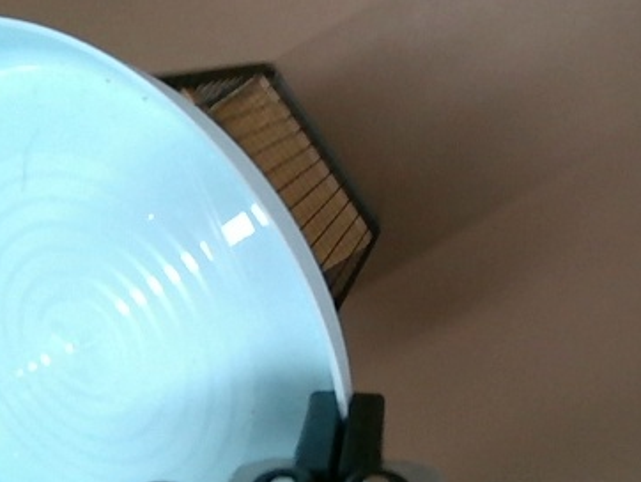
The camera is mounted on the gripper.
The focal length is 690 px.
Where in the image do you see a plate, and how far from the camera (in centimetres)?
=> x=55, y=291, 19.7 cm
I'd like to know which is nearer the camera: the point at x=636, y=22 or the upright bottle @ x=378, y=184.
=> not in frame
